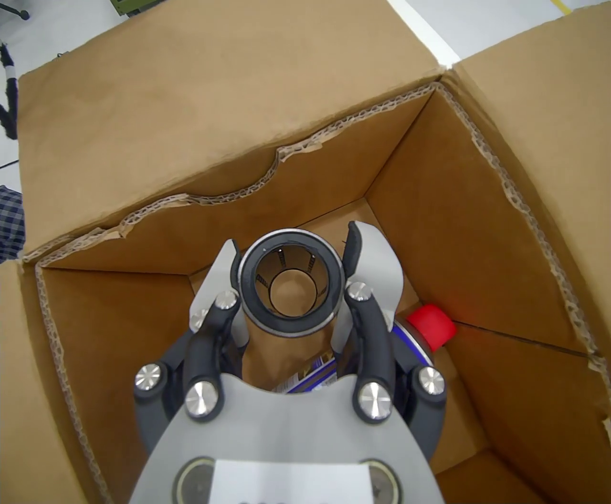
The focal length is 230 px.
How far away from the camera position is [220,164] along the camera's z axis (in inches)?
4.12

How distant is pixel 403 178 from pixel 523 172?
0.252ft

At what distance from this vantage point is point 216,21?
0.386ft

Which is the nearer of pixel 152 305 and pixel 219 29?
pixel 219 29

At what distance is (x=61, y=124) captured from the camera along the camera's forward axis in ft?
0.366

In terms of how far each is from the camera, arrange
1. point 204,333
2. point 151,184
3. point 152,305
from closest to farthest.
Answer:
point 204,333 → point 151,184 → point 152,305

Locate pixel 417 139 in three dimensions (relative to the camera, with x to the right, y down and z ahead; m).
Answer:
(0.071, -0.061, 0.132)

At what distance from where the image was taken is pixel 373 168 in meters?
0.176

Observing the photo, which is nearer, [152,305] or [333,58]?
[333,58]

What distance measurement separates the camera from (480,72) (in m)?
0.099

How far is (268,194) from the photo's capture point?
0.142 m

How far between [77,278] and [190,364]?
117 millimetres

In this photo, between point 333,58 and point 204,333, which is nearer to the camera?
point 204,333

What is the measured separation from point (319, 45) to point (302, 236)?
0.325 feet

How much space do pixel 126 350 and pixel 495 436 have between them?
32.6cm

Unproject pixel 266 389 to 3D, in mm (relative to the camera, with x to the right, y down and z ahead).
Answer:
(-33, 150, 228)

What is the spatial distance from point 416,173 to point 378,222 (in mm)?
102

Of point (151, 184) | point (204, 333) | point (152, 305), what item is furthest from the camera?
point (152, 305)

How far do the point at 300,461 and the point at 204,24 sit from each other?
19.1cm

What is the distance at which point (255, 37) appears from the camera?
11.5cm

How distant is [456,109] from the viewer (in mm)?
102

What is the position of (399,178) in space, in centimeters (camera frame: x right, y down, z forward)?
(7.6, -4.9, 16.9)

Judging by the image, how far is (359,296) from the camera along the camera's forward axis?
0.274ft
